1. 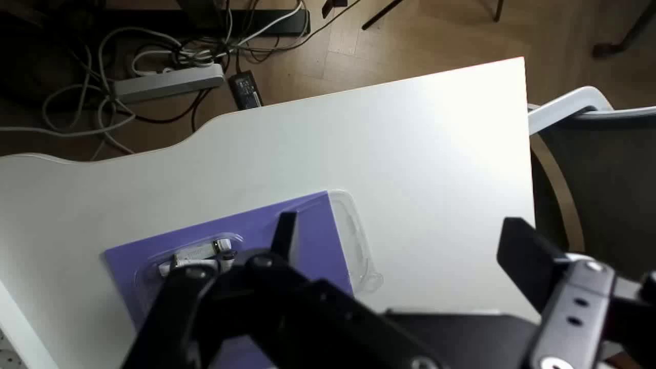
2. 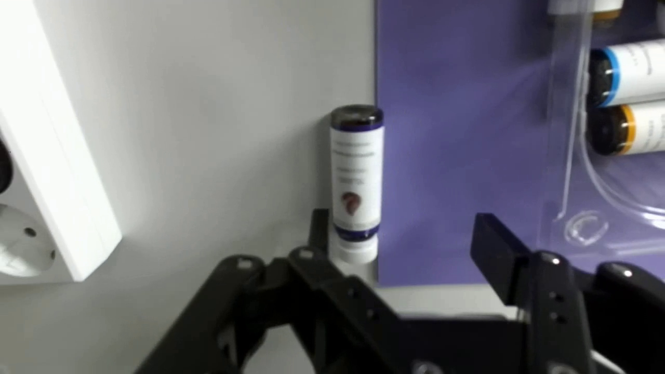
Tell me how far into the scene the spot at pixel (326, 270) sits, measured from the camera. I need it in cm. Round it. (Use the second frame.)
11 centimetres
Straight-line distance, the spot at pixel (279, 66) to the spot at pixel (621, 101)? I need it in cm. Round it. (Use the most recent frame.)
14 centimetres
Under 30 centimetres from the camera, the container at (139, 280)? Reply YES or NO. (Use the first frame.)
NO
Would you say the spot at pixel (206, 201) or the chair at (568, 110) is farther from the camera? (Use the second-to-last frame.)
the chair at (568, 110)
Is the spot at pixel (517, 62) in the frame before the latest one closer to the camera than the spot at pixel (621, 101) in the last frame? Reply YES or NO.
NO
